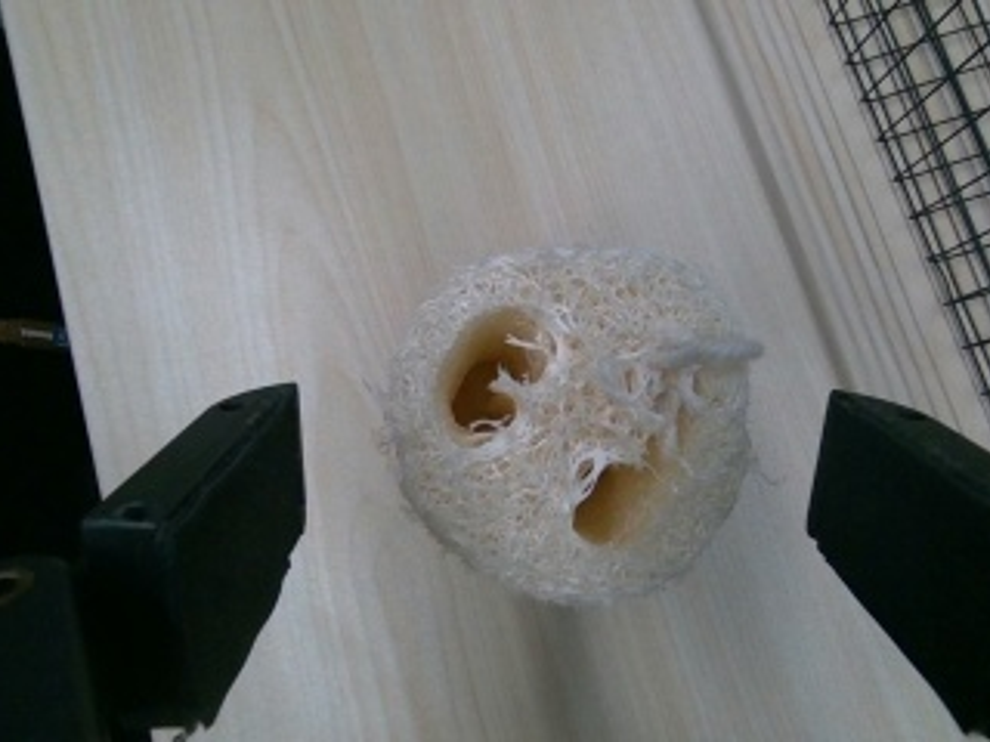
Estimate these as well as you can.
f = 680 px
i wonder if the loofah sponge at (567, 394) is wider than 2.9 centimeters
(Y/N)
Y
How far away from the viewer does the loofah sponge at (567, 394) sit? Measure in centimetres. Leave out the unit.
11.1
